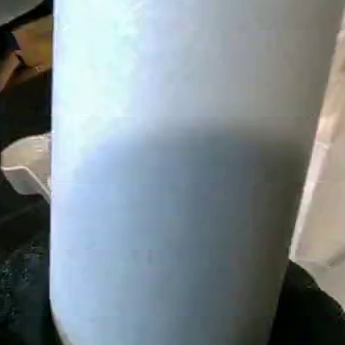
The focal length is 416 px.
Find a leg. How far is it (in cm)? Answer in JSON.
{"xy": [184, 226], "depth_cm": 5.8}
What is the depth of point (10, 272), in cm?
7.9
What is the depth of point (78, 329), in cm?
6.9
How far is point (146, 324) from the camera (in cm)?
6.3
